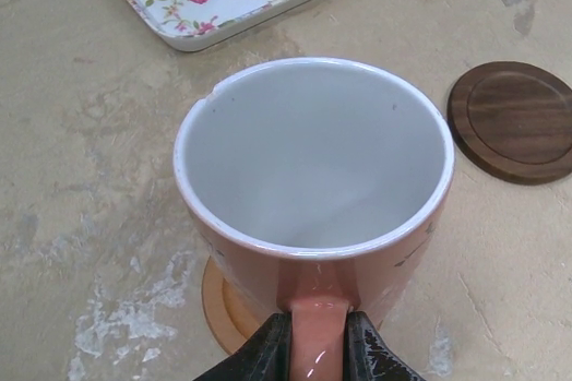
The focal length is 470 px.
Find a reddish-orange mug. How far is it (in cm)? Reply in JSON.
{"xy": [313, 143], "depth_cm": 17.3}
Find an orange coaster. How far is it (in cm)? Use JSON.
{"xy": [234, 323], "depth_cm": 21.9}
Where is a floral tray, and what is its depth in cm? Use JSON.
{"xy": [198, 11], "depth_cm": 29.9}
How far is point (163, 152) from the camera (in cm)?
25.9
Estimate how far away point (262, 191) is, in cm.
17.7
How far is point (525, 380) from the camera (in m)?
0.23
